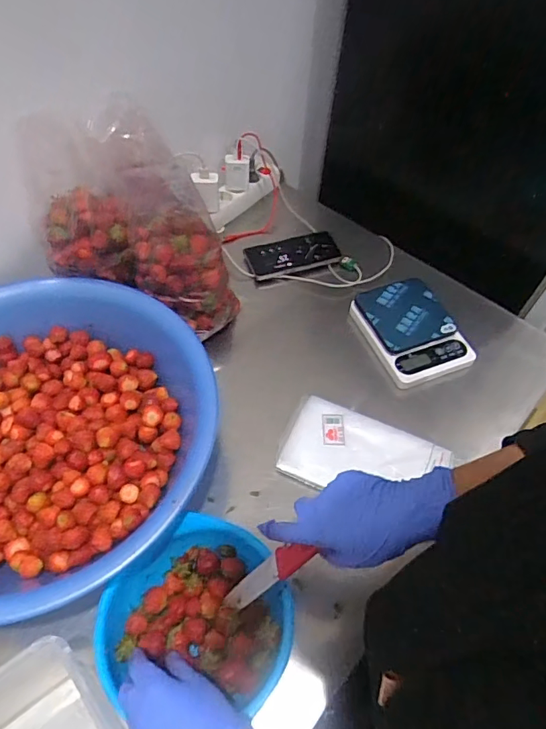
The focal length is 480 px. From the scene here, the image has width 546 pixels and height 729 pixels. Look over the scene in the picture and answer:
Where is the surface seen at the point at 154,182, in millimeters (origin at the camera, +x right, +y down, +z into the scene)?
(-142, -218, 573)

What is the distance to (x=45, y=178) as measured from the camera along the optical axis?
0.701 m

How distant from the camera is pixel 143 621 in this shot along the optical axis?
49.7cm

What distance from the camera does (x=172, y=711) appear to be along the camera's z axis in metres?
0.369

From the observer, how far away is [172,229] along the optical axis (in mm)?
656

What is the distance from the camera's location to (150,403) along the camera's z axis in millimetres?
625

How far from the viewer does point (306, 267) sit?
2.818 ft

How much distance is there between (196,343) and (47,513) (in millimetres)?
260

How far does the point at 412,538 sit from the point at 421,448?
27.5 cm

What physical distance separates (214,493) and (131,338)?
24.4 cm

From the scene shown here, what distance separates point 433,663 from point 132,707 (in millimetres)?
252

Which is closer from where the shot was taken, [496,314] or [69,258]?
[69,258]

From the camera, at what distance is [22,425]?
23.21 inches

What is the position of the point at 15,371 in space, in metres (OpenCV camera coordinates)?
(-0.345, 0.009, 0.641)

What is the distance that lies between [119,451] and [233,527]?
7.03 inches

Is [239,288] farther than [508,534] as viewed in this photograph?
Yes

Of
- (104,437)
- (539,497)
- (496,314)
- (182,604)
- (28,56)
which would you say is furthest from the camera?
(496,314)

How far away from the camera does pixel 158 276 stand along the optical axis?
0.650 metres

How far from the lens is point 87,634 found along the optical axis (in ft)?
1.705

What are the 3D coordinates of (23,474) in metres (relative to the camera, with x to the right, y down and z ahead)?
(-0.297, 0.131, 0.569)

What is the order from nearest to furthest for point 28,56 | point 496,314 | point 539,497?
point 539,497
point 28,56
point 496,314

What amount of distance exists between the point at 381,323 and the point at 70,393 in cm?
47.0

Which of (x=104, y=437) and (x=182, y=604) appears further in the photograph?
(x=104, y=437)
